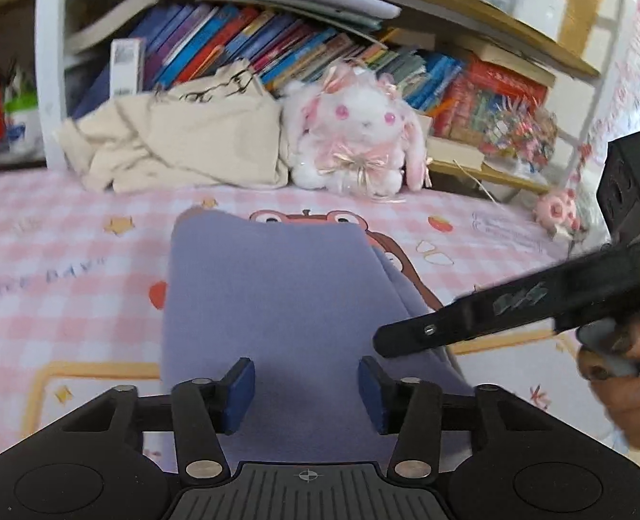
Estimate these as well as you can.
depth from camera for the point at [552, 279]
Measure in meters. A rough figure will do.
0.11
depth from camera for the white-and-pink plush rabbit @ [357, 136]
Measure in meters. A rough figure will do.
0.43
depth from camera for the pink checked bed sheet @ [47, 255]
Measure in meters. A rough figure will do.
0.28
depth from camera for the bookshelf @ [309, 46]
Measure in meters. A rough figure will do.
0.47
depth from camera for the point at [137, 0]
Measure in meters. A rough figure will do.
0.35
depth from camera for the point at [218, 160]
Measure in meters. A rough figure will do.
0.43
